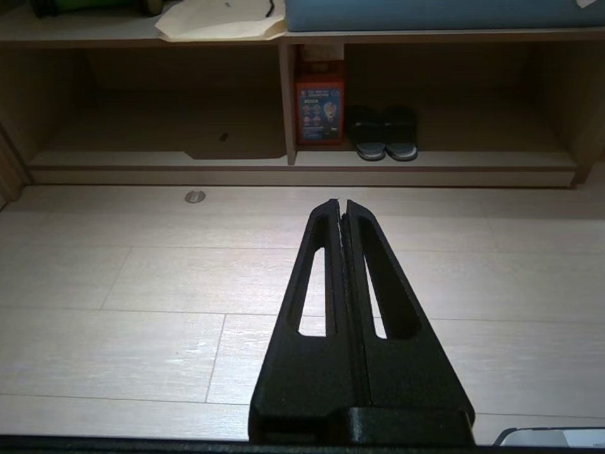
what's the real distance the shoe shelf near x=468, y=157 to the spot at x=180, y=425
About 98.2 cm.
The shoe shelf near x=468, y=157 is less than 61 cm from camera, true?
No.
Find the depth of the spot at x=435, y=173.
About 113.5 cm.
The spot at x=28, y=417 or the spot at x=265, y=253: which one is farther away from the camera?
The spot at x=265, y=253.
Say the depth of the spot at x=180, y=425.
About 71.7 cm.
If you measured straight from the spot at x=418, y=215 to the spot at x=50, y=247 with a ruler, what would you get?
About 96.4 cm.
